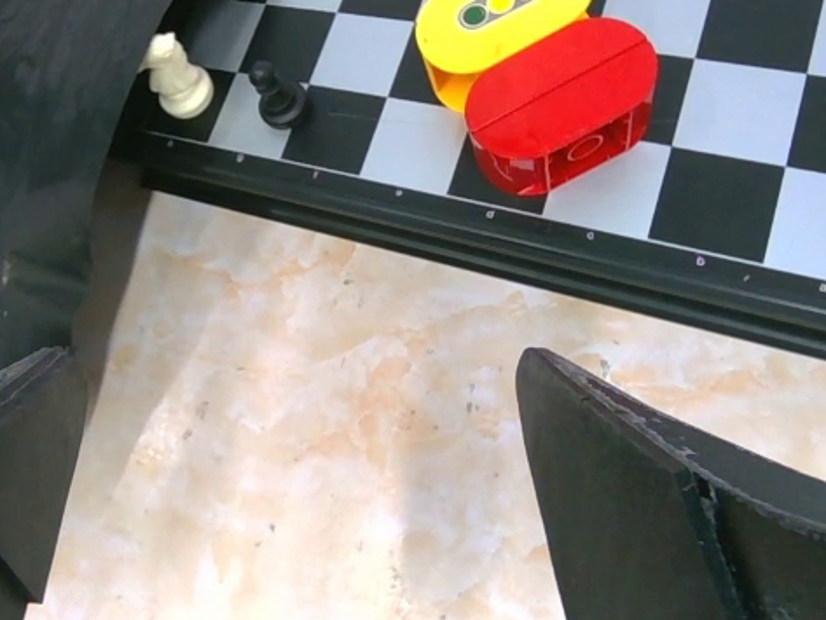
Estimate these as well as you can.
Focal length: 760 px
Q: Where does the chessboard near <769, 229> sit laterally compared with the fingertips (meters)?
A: Right 0.153 m.
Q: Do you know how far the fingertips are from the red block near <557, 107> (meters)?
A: About 0.147 m.
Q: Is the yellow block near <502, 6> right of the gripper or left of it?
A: Right.
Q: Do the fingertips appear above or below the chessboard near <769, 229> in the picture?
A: Below.
